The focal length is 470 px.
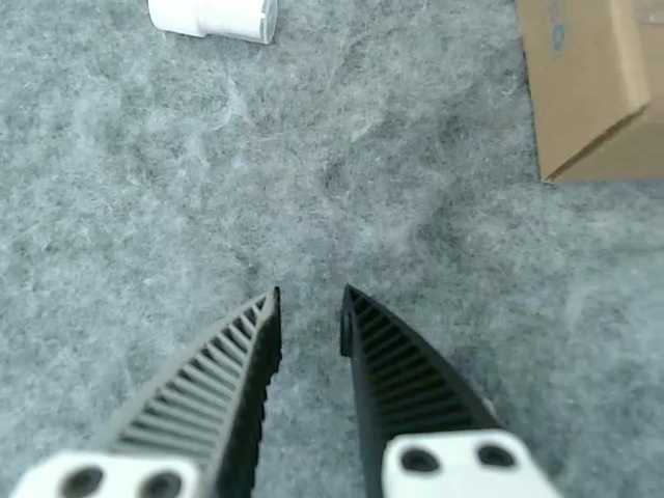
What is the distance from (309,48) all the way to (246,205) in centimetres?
6.1

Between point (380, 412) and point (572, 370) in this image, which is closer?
point (380, 412)

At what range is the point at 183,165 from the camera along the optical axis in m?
0.158

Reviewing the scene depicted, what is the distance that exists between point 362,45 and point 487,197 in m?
0.069

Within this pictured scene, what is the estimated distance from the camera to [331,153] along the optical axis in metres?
0.156

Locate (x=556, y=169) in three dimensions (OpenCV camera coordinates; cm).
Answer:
(6.6, -2.5, 13.9)

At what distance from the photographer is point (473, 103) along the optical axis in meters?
0.156

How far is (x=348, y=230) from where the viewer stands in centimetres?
15.0

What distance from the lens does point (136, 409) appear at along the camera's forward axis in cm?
8.7

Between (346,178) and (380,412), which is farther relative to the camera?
(346,178)

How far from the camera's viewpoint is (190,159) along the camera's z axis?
159 millimetres

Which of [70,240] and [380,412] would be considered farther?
[70,240]

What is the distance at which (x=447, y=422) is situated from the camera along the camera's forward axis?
86 mm

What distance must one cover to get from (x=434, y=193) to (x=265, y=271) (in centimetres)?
6.0

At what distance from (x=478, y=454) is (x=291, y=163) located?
10.8cm

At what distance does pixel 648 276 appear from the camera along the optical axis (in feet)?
0.464

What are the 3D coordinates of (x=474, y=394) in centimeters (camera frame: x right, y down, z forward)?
(2.8, 2.8, 9.3)

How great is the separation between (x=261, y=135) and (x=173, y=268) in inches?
2.09

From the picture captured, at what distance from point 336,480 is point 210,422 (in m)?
0.065

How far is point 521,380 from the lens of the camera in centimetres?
13.7

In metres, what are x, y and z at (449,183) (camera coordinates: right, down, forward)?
(0.038, -0.023, 0.151)
